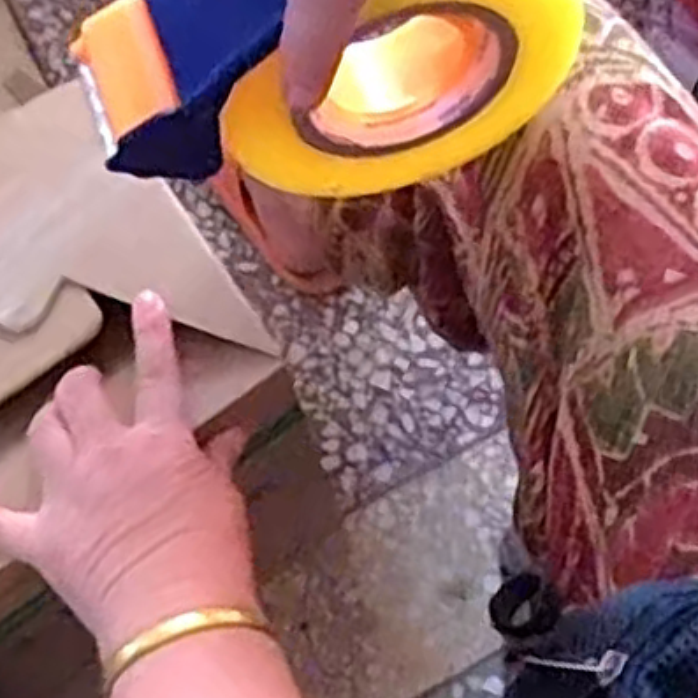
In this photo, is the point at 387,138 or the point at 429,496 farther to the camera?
the point at 429,496

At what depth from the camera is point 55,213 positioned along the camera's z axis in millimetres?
507

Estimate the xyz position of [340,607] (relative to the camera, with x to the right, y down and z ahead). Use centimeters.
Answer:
(-0.6, 20.2, 84.3)

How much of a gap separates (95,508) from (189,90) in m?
0.17

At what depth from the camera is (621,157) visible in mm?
467

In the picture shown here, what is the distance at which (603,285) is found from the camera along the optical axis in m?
0.47

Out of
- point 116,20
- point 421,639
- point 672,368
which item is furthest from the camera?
point 421,639

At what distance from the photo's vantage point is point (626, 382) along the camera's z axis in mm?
465

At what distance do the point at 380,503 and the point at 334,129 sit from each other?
1.566 feet

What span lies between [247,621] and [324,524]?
18.53 inches

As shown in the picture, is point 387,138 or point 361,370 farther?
point 361,370

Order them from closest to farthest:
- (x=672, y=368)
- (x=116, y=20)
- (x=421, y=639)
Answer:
(x=116, y=20)
(x=672, y=368)
(x=421, y=639)

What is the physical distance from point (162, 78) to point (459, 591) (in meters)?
0.57

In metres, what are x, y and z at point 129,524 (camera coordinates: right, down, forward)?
(-0.085, 0.069, 0.428)

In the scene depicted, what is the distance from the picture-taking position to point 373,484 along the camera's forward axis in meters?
0.88

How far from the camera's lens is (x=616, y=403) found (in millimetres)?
468

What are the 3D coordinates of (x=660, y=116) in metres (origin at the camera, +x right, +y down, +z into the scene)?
(0.139, -0.103, 0.473)

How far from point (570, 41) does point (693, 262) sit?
0.11m

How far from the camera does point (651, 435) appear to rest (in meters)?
0.46

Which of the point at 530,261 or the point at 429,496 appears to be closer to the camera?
the point at 530,261

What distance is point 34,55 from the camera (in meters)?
1.03

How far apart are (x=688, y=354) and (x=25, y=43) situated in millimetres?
784

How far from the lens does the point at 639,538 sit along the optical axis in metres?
0.46
